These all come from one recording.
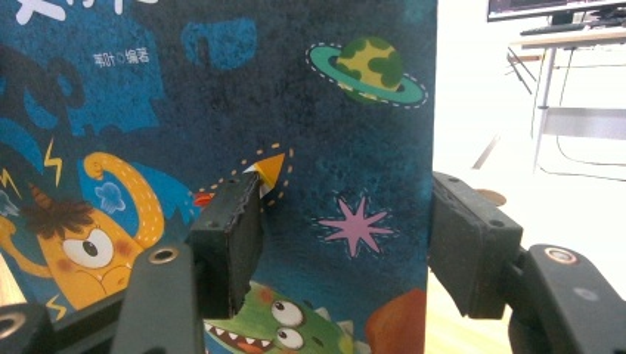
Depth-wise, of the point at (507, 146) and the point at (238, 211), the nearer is the point at (238, 211).
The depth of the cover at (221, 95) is 3.7 inches.
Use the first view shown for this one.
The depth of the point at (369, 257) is 3.6 inches.
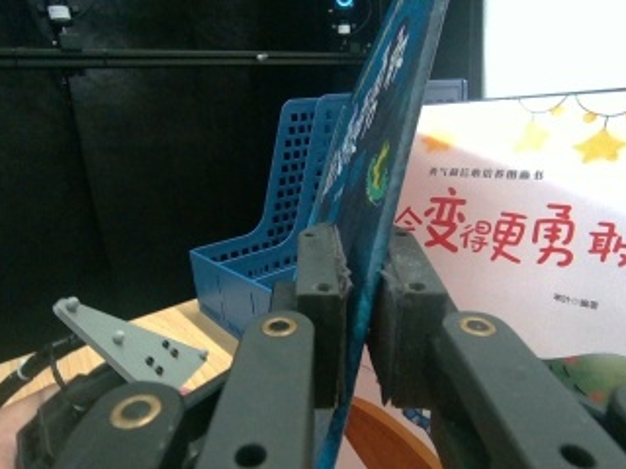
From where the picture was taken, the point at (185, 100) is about 50.8 inches away.
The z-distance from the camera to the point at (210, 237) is 55.7 inches.
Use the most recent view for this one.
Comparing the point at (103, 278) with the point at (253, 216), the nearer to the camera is the point at (103, 278).
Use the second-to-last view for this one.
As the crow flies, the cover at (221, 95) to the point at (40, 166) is 4.2 inches.
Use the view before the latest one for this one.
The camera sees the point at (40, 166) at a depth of 5.5 inches.
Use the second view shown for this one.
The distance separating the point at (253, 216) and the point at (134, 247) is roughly 16.1 inches.
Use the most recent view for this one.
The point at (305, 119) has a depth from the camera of 24.9 inches.
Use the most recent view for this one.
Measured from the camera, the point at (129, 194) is 48.7 inches away.
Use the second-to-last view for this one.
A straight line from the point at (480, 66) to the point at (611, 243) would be 69.6 inches long.
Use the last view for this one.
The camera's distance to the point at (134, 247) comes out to 49.9 inches.
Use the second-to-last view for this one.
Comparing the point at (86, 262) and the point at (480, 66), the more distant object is the point at (480, 66).
